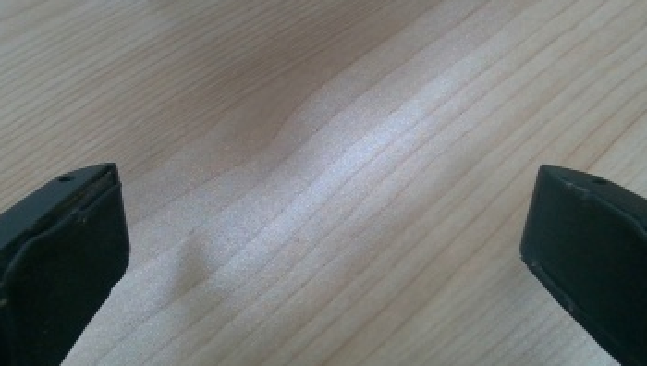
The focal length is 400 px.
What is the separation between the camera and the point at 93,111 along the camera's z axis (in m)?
0.13

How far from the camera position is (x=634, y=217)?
67mm

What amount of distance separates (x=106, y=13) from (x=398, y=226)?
0.13 meters

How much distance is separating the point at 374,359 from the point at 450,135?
0.07 meters

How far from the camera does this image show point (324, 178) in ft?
0.41

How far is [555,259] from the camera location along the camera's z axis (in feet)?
0.28

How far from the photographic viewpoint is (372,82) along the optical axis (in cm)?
13.7

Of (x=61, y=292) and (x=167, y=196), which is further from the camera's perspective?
(x=167, y=196)

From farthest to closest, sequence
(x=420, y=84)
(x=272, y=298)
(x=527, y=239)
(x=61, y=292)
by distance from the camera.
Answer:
(x=420, y=84)
(x=272, y=298)
(x=527, y=239)
(x=61, y=292)

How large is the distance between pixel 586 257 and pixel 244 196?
0.285 ft

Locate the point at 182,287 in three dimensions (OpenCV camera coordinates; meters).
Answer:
(-0.041, 0.030, 0.114)

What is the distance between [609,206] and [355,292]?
2.58 inches

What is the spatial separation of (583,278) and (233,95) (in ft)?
0.35

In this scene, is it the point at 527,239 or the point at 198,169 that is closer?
the point at 527,239

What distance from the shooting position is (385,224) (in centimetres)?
12.2

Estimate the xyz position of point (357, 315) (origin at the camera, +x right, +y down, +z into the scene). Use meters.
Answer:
(0.009, 0.037, 0.113)

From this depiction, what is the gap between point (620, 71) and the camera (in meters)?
0.14

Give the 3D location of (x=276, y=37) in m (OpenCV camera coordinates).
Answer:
(-0.017, -0.052, 0.142)

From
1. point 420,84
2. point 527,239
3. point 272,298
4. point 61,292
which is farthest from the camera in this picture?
point 420,84

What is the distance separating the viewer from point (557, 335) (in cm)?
11.3

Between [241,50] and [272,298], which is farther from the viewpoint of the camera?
[241,50]

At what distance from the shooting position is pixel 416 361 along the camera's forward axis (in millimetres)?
110
